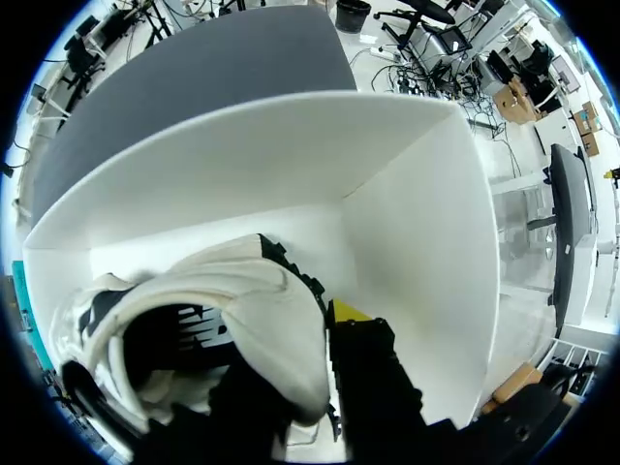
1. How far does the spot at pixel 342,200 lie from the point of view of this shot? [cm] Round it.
~17 cm
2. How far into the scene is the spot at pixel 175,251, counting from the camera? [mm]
~168 mm
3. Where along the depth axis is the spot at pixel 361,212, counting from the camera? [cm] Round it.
~14 cm
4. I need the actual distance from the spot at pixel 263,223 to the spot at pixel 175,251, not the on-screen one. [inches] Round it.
~4 in
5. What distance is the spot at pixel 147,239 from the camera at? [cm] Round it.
~17 cm
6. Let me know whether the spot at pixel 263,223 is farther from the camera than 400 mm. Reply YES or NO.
NO
